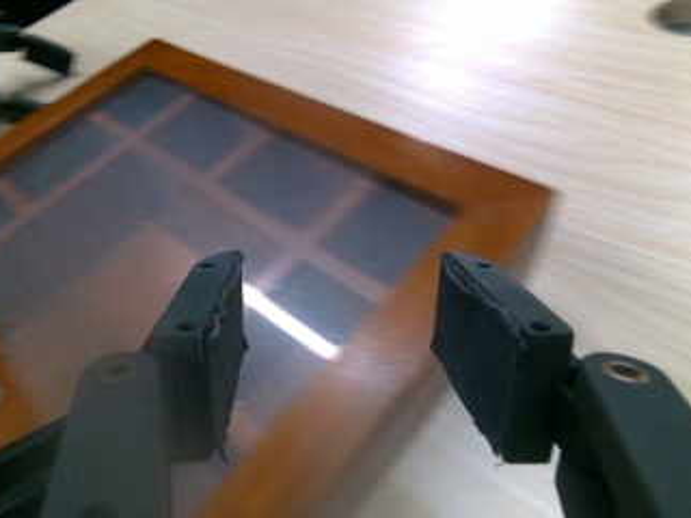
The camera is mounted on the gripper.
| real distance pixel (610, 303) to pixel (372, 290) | 4 in |
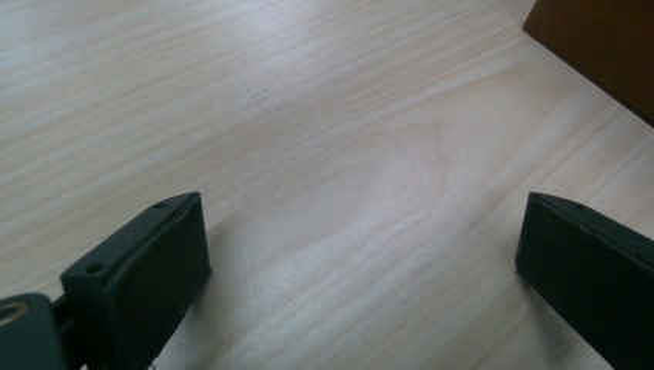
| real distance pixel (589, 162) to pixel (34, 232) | 8 in |
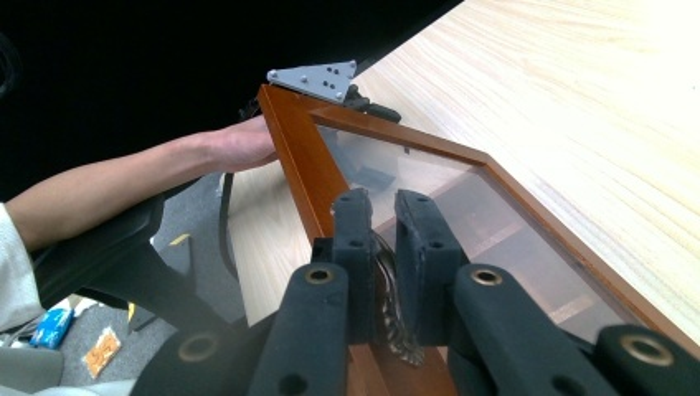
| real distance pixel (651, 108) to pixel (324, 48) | 21 in |
